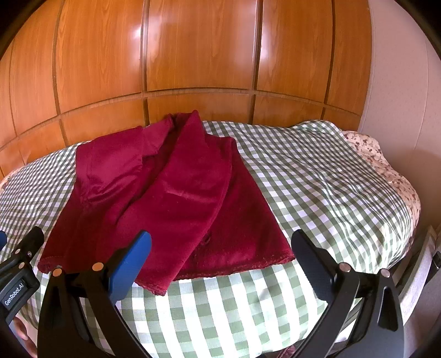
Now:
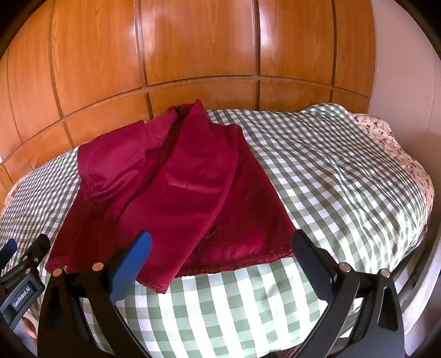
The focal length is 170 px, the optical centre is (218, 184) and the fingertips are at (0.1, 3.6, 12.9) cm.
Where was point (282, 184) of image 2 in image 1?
[273, 197]
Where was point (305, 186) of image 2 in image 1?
[294, 199]
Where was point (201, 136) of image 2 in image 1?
[197, 147]
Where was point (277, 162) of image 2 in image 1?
[269, 175]
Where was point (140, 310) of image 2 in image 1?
[138, 312]
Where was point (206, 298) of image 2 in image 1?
[202, 300]
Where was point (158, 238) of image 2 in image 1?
[157, 243]
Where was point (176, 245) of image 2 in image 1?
[173, 250]
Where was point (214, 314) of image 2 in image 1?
[210, 316]
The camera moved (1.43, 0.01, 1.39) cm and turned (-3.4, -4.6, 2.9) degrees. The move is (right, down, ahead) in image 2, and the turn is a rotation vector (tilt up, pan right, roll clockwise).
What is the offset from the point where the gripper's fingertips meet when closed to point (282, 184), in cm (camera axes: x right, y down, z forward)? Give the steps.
In image 1: (273, 197)
Lens distortion: small
Without the rotation = (273, 197) rotated by (3.4, 4.6, -2.9) degrees = (289, 184)
Shift in x = 289 - 282 = 7 px, too small to triangulate
Depth by eye ≈ 27.0 cm
Right of the camera ≈ 10.7 cm
Down from the camera ≈ -0.1 cm
Offset = (right, down, depth) - fingertips = (10.7, -0.1, 27.0) - (0.1, 3.6, 12.9) = (10.6, -3.7, 14.1) cm
If I closed now, would that point be between the fingertips? no
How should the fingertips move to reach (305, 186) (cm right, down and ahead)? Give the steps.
In image 1: (294, 199)
Lens distortion: small
Without the rotation = (294, 199) rotated by (3.4, 4.6, -2.9) degrees = (311, 185)
Shift in x = 311 - 305 = 6 px, too small to triangulate
Depth by eye ≈ 26.3 cm
Right of the camera ≈ 14.8 cm
Down from the camera ≈ 0.3 cm
Offset = (right, down, depth) - fingertips = (14.8, 0.3, 26.3) - (0.1, 3.6, 12.9) = (14.7, -3.3, 13.4) cm
If I closed now, would that point be between the fingertips? no
